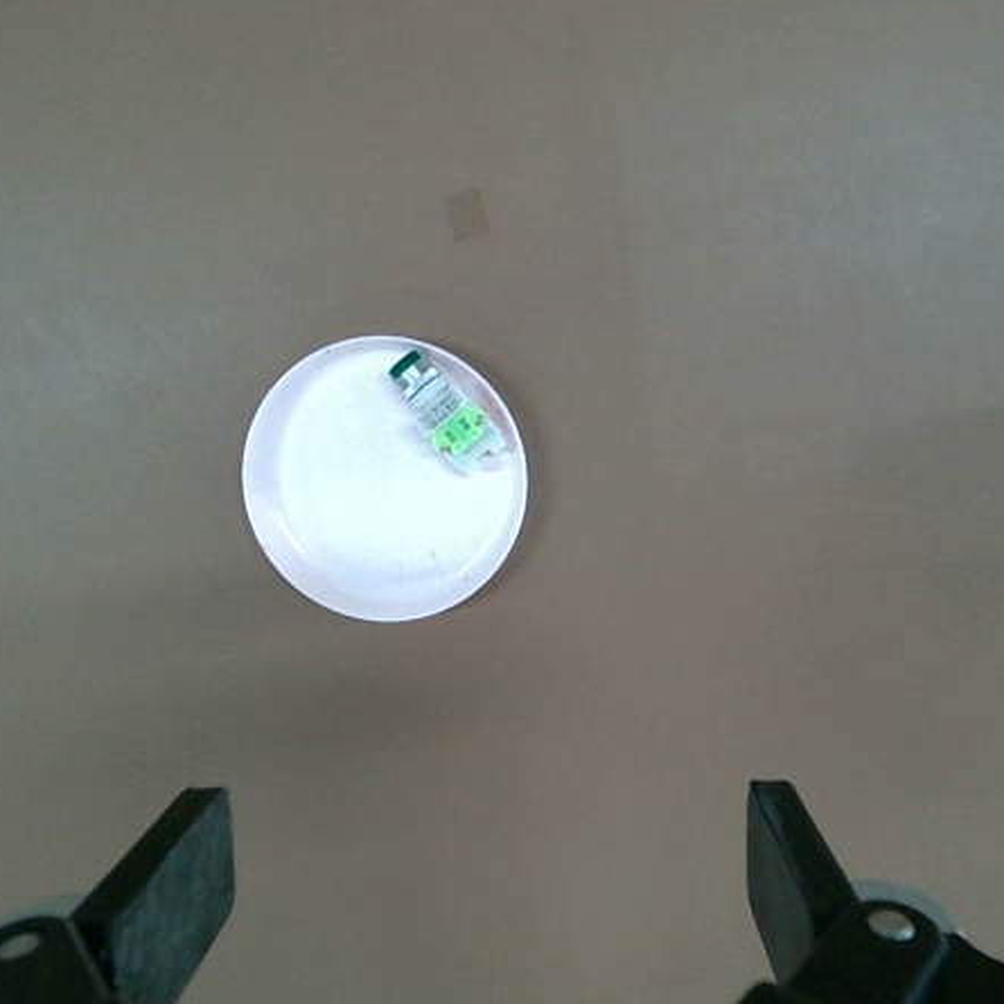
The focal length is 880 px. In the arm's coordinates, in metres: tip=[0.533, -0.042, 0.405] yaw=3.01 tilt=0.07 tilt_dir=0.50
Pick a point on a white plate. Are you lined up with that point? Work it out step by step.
White plate: pixel (366, 520)
Going straight down, the gripper lands at: (569, 486)
Gap right in the picture ≈ -0.135 m
Gap up in the picture ≈ -0.020 m
Picture right, in the arm's axes = (cos(yaw), sin(yaw)) = (cos(3.01), sin(3.01)) = (-0.991, 0.131)
Picture up, in the arm's axes = (-sin(yaw), cos(yaw)) = (-0.131, -0.991)
Move = gap right × picture right + gap up × picture up = -0.135 × (-0.991, 0.131) + (-0.020) × (-0.131, -0.991) = (0.136, 0.002) m
Goal = tip + move = (0.533, -0.042) + (0.136, 0.002) = (0.669, -0.040) m
Distance to move = √(0.136² + 0.002²) = 0.136 m
Lined up (within 0.02 m)? 0.136 ≥ 0.02, so no
